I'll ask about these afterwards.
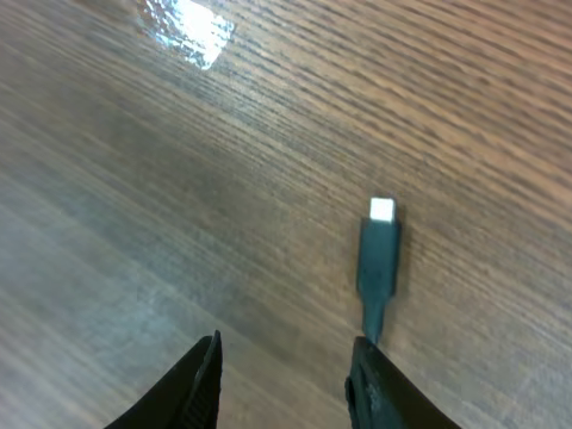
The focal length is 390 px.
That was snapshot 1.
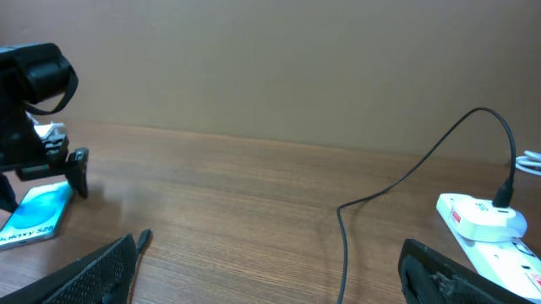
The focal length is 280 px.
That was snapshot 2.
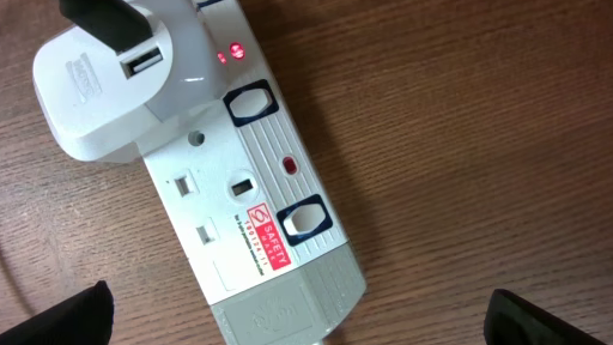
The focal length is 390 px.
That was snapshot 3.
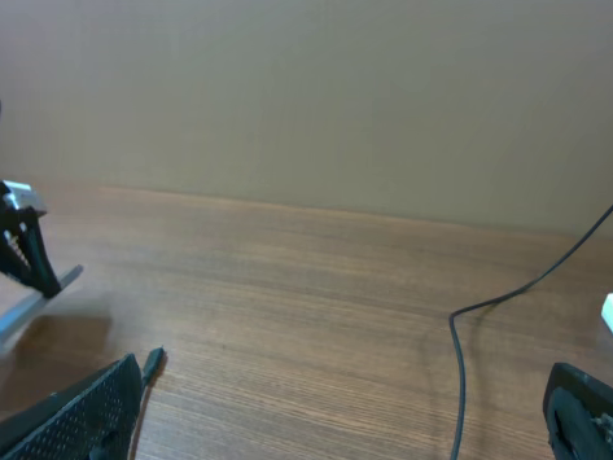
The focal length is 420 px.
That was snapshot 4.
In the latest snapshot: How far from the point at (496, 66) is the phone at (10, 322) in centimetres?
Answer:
59 cm
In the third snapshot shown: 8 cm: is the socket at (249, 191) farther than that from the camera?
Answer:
yes
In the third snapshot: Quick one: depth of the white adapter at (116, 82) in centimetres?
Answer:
13 cm
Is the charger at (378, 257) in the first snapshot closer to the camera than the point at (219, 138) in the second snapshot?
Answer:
yes
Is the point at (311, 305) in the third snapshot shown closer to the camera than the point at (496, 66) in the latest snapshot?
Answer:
yes
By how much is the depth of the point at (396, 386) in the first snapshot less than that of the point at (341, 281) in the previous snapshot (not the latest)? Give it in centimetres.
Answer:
10 cm
